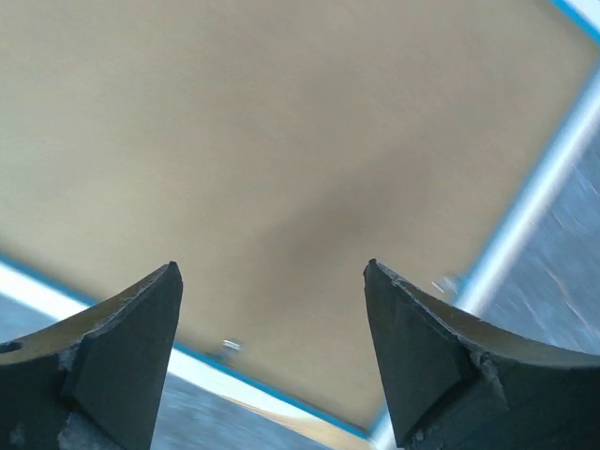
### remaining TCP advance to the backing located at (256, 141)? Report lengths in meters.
0.109 meters

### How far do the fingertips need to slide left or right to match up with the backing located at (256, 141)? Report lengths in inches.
left by 0.4 inches

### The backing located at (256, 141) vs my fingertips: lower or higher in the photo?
higher

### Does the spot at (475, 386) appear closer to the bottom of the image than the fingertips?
yes

